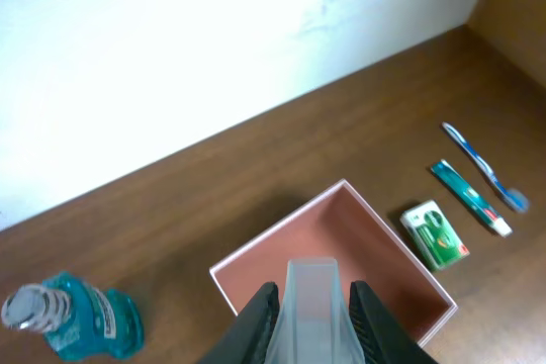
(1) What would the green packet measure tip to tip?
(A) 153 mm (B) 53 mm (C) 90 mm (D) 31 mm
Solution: C
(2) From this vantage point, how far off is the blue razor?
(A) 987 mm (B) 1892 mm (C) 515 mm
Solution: C
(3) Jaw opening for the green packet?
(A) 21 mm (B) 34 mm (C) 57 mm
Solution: C
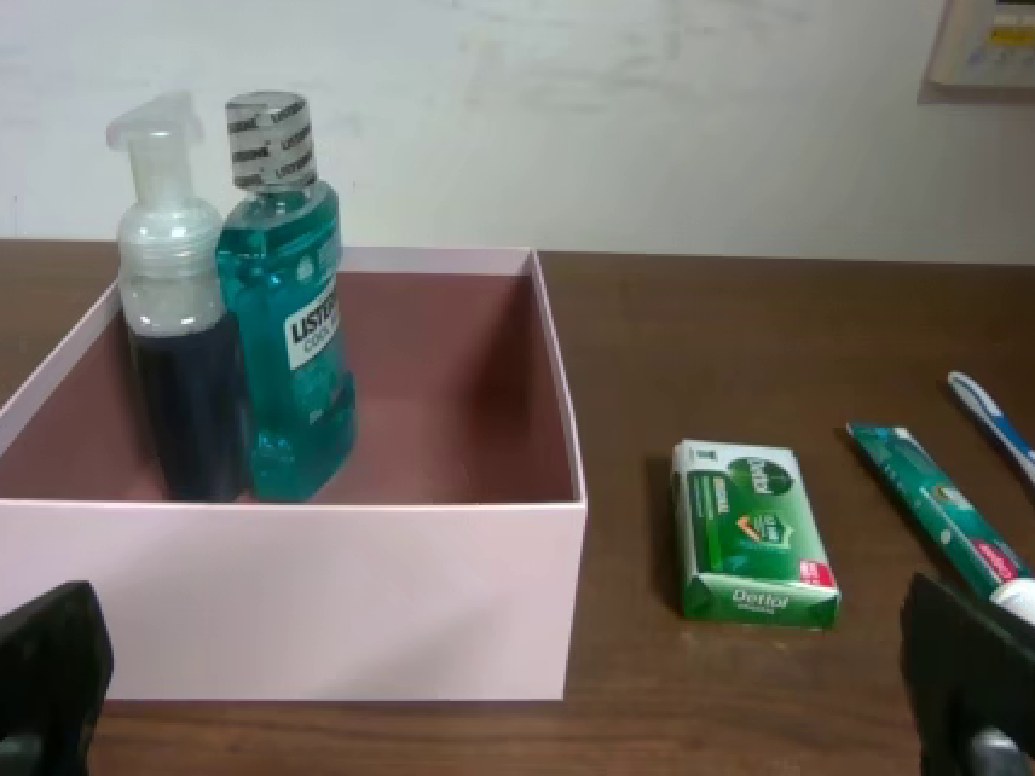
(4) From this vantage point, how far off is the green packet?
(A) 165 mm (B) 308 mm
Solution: B
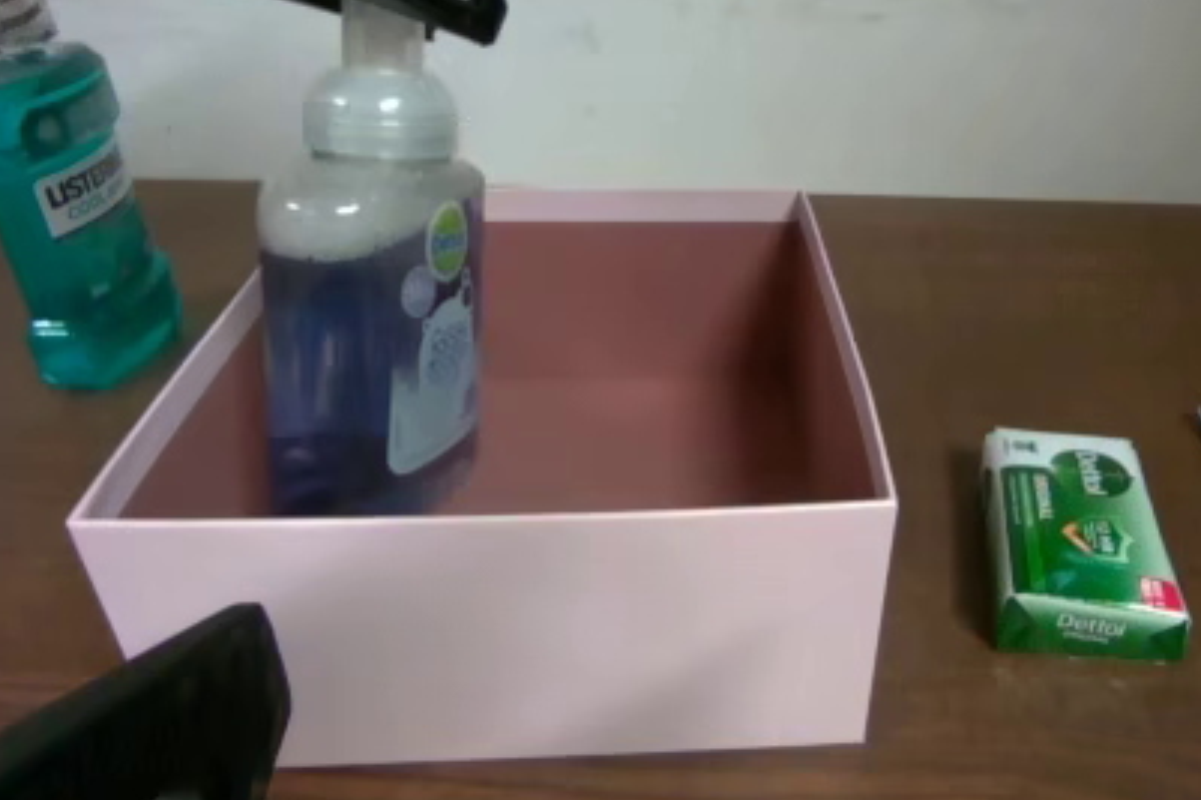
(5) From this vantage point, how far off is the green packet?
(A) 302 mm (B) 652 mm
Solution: A
